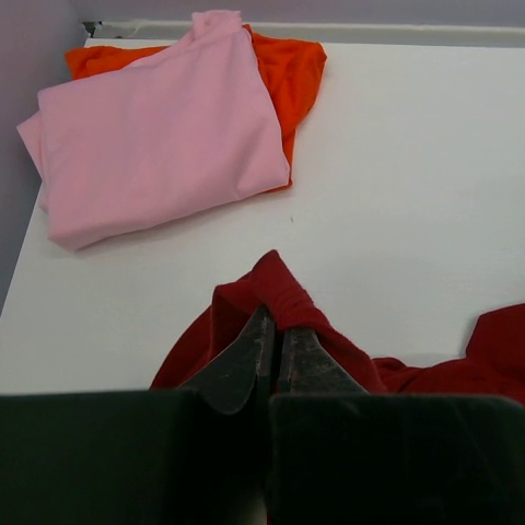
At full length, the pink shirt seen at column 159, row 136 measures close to 24.5 cm.
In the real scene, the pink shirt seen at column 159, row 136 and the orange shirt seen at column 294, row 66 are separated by 17.2 cm, point to point.
